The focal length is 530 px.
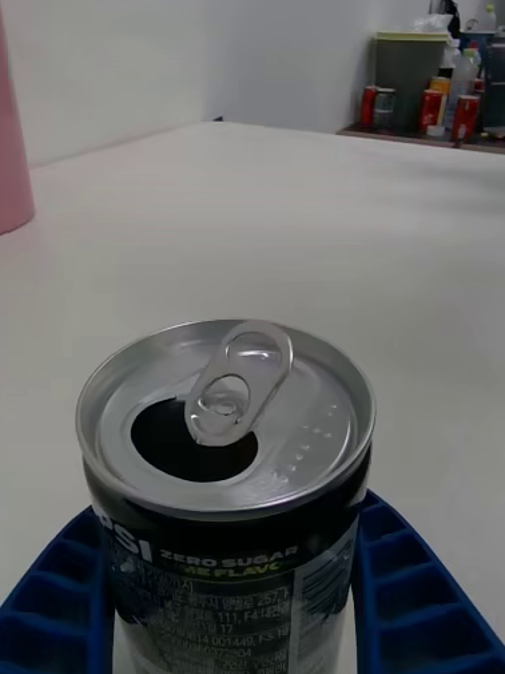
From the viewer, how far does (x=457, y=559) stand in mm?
184

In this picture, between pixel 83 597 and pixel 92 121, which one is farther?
pixel 92 121

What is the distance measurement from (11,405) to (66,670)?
176 mm

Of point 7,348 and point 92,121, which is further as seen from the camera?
point 92,121

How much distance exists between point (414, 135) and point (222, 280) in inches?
56.06

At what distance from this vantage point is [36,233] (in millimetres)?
440

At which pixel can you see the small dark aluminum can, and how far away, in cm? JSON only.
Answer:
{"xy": [227, 510], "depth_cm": 8.6}

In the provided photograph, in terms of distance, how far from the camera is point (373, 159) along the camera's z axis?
2.274ft

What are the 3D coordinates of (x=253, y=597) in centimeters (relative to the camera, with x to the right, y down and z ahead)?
(0.0, 4.7, 9.4)

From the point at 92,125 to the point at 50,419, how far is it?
55.6 centimetres

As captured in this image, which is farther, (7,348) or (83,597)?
(7,348)

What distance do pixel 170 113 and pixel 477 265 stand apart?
58.2cm

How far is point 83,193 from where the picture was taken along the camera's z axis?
539mm

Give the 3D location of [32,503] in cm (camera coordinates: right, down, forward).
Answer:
(-8.5, 6.4, 20.0)

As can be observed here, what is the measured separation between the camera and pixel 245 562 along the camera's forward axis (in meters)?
0.09

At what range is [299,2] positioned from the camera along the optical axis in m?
1.05

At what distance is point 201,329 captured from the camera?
0.13 m

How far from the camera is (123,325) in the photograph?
1.035 feet
